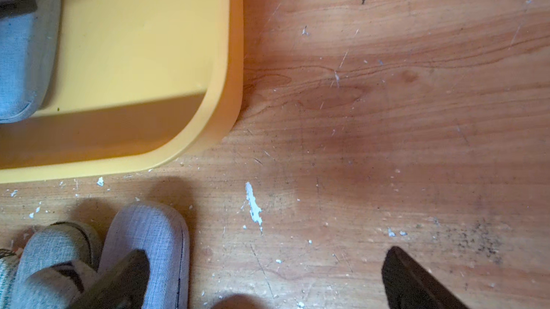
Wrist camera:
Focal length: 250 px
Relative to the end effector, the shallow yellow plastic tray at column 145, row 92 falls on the left.
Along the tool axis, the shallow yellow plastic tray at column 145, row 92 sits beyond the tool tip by 5.6 in.
